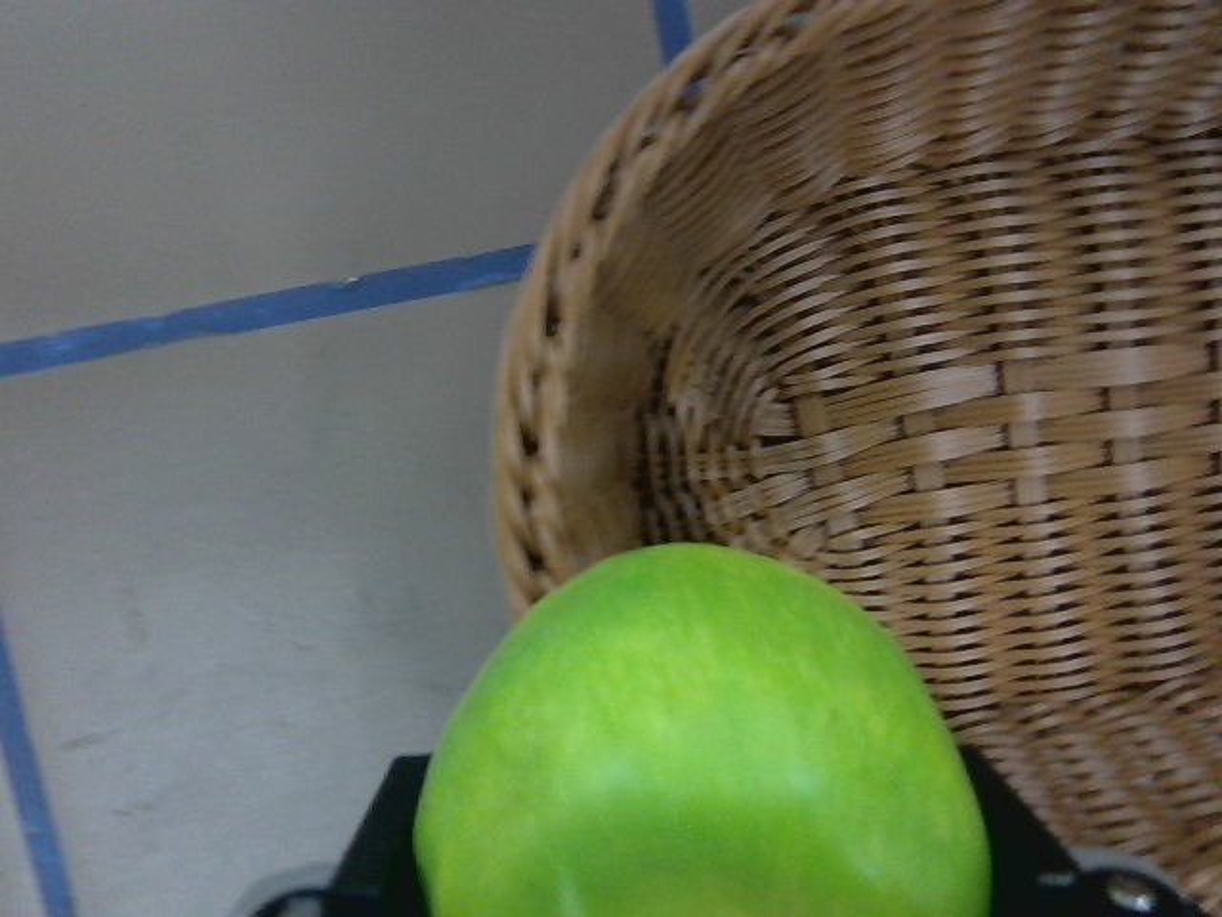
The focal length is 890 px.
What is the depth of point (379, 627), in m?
0.274
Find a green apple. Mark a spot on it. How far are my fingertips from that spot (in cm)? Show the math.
Where the fingertips would meet: pixel (680, 778), depth: about 16.0 cm
Green apple: pixel (697, 736), depth: about 13.5 cm
Forward = object depth - fingertip depth = 13.5 - 16.0 = -2.5 cm
Right of the fingertips: about 0.1 cm
Down from the fingertips: about -1.5 cm
Straight-line distance = sqrt(forward^2 + right^2 + down^2) = sqrt((-2.5)^2 + 0.1^2 + (-1.5)^2) = 2.9 cm
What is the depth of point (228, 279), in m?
0.261
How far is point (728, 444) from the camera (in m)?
0.268
